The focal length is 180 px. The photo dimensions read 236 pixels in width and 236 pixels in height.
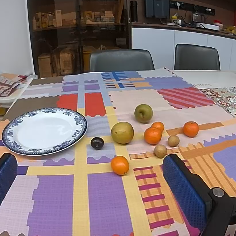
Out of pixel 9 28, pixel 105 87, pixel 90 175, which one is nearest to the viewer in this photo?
pixel 90 175

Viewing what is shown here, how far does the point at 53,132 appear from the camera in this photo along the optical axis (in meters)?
0.420

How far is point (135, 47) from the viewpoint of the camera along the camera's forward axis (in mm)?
1355

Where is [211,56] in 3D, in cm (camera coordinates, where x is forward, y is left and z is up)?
(110.1, -69.6, 42.1)

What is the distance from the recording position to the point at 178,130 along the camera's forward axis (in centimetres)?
44.4

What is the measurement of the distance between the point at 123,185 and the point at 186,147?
179 mm

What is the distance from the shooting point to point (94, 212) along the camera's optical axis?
245 mm

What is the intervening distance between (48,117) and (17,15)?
5.025 feet

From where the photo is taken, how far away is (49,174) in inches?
11.99

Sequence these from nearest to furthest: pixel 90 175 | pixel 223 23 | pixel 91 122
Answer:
pixel 90 175
pixel 91 122
pixel 223 23

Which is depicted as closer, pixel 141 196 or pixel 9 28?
pixel 141 196

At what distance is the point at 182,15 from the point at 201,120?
1702 mm

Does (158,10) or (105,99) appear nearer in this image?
(105,99)

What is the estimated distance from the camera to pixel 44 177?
296mm

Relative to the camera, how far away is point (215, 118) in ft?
1.619

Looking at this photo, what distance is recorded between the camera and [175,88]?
2.330ft

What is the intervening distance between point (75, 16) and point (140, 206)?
1.417 meters

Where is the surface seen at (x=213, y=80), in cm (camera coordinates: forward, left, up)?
(83.2, -51.8, 18.6)

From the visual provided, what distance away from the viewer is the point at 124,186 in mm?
294

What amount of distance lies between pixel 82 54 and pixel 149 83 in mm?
868

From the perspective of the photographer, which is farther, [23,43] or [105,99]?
[23,43]

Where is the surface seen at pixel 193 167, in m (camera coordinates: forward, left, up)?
(0.331, -0.156, -0.102)

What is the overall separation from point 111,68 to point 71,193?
764mm
